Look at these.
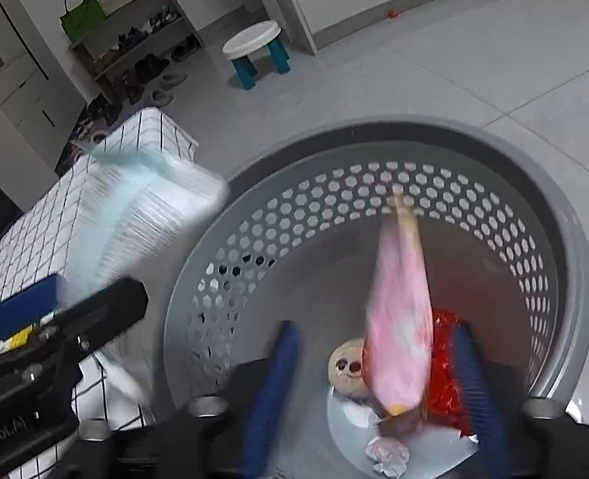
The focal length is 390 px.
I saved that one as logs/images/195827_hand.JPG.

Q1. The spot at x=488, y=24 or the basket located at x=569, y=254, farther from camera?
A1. the spot at x=488, y=24

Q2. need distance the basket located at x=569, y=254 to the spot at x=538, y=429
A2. 11.0 cm

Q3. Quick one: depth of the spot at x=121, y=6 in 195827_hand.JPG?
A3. 208.2 cm

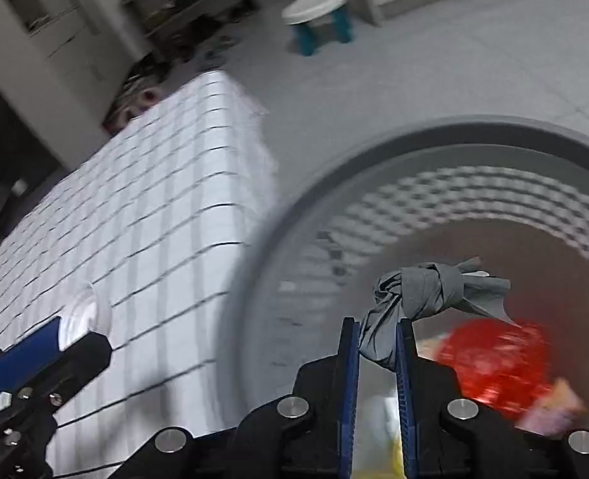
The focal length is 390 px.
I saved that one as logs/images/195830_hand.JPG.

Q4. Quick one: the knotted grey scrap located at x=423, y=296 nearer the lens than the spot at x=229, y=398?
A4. yes

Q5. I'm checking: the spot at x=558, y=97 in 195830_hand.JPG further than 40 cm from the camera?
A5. yes

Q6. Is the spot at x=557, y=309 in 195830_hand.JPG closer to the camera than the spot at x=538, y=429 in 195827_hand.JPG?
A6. no

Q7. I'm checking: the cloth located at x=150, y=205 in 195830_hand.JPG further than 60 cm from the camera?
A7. no

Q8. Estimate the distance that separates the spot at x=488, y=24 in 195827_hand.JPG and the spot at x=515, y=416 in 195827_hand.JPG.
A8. 152.8 cm

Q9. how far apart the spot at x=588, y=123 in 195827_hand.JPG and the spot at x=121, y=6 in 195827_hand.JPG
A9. 267.0 cm

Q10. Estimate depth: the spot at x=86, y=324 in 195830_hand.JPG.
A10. 16.6 cm

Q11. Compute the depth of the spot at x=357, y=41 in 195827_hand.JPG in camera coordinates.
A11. 144.7 cm

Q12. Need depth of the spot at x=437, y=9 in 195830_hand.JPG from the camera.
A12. 129.9 cm

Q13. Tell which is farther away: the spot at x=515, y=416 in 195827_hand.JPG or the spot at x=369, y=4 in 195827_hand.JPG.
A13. the spot at x=369, y=4 in 195827_hand.JPG

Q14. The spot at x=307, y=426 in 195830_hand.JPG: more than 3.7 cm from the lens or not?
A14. yes

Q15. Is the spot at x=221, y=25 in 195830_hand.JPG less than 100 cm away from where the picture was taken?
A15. no

